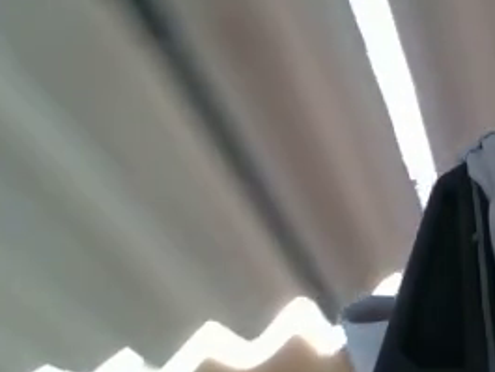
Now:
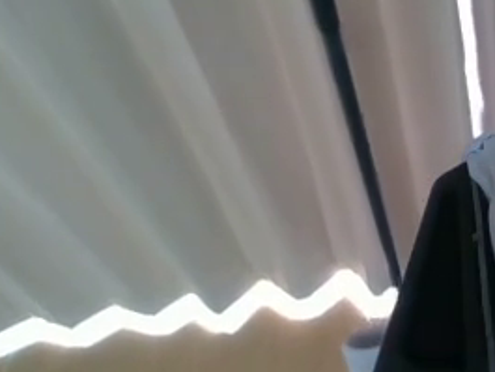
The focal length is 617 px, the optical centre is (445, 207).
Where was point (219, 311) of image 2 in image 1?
[159, 365]
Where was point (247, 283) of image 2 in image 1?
[186, 331]
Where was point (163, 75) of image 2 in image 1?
[6, 112]
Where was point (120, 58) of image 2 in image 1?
out of view
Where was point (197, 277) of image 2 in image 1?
[119, 333]
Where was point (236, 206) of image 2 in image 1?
[144, 251]
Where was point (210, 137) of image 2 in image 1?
[86, 178]
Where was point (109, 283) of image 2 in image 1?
[20, 351]
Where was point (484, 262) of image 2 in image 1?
on the gripper
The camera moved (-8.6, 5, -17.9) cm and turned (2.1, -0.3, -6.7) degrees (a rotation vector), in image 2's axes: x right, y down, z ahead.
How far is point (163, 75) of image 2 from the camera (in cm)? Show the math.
Match in image 1: (6, 112)
Lens distortion: small
Without the rotation = (6, 112) rotated by (-2.1, 0.3, 6.7) degrees = (26, 86)
Parallax in x = 26 - 163 = -137 px
Pixels from centre = 26 - 445 = -419 px
Depth = (focal length * move right - pixels from centre * move ahead) / parallax = (617 * (-8.6) - (-419) * (-17.9)) / (-137) = (-5306.2 - 7500.1) / (-137) = -12806.3 / (-137) = 93.5 cm
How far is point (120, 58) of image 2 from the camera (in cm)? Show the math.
Match in image 1: out of view, so can't triangulate
Depth ~ 91.1 cm
